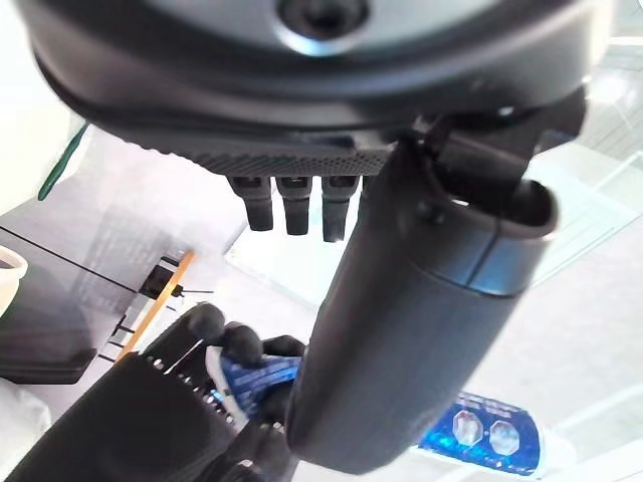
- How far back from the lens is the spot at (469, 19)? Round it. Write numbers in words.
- four centimetres
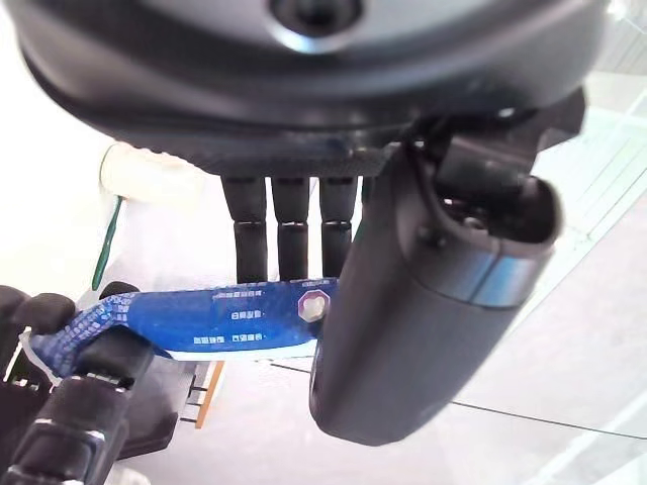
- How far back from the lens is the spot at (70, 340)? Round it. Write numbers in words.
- fourteen centimetres
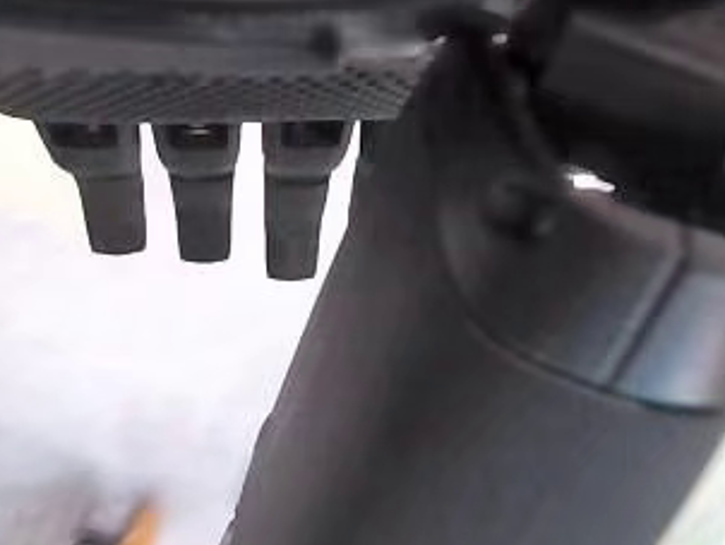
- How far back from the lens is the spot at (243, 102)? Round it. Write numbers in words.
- eight centimetres
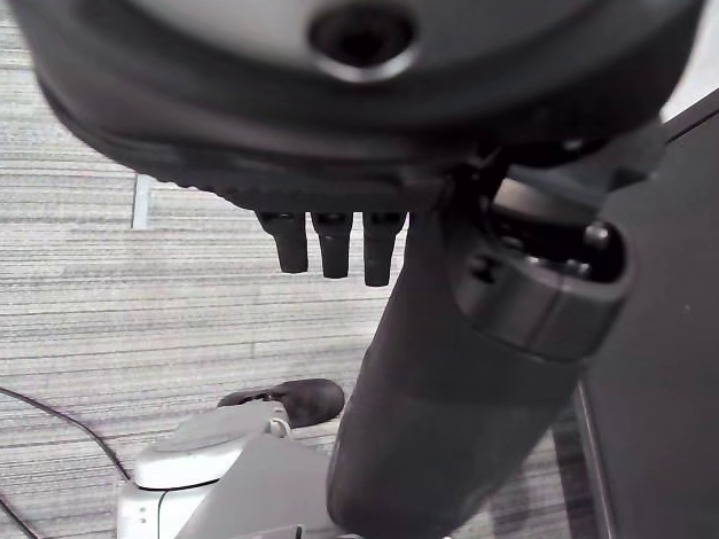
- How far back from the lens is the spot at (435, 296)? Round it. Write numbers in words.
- seven centimetres
